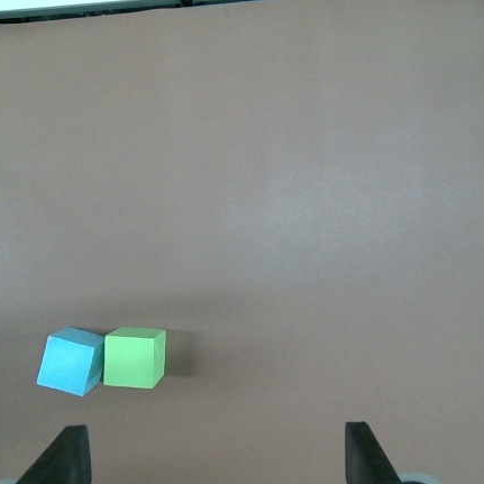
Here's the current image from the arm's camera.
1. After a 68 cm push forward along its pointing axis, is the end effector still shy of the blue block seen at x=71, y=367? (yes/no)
No
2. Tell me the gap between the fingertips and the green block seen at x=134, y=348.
From the fingertips, the distance to the green block seen at x=134, y=348 comes to 37 cm.
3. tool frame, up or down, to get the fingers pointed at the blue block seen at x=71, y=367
In the gripper's frame, pointing straight at the blue block seen at x=71, y=367 requires the gripper to move down.
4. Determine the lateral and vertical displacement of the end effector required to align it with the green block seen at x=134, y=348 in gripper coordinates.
To line the gripper up with the green block seen at x=134, y=348 in its own frame, it should move 12 cm to the left and 7 cm down.
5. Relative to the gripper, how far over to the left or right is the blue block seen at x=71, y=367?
The horizontal offset in the image from the tool tip to the blue block seen at x=71, y=367 is 20 cm to the left.
